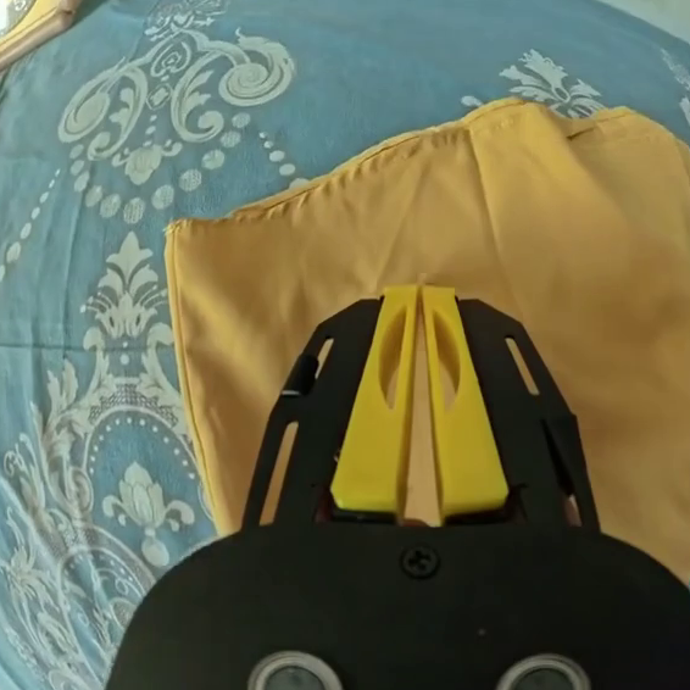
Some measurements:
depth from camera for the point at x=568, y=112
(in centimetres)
27.8 cm.
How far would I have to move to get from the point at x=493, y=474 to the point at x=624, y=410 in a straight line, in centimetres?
24.4 cm.
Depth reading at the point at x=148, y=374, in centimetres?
23.9 cm.
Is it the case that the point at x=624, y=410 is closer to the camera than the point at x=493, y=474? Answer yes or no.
No.
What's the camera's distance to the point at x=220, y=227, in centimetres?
22.0 cm.
